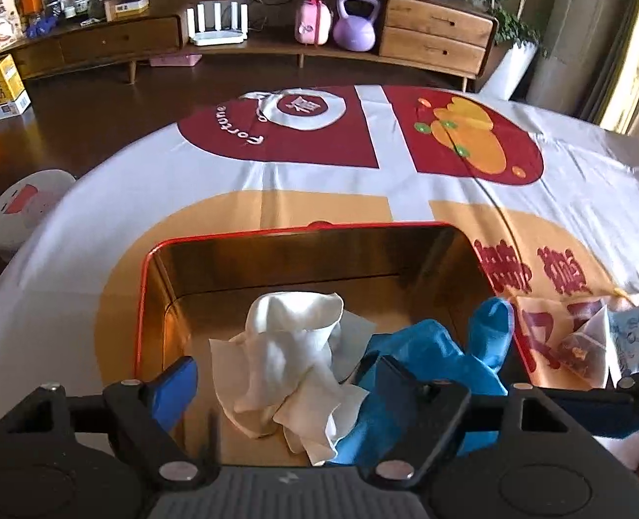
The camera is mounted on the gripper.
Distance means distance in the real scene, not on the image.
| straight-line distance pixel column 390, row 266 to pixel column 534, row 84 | 1.99 m |
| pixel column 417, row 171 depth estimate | 0.35 m |
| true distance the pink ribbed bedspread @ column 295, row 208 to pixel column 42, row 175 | not found |
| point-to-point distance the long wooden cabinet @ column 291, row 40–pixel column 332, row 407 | 1.66 m |
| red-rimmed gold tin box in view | yes |
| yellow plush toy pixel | not visible |
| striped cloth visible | no |
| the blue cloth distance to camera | 0.16 m |
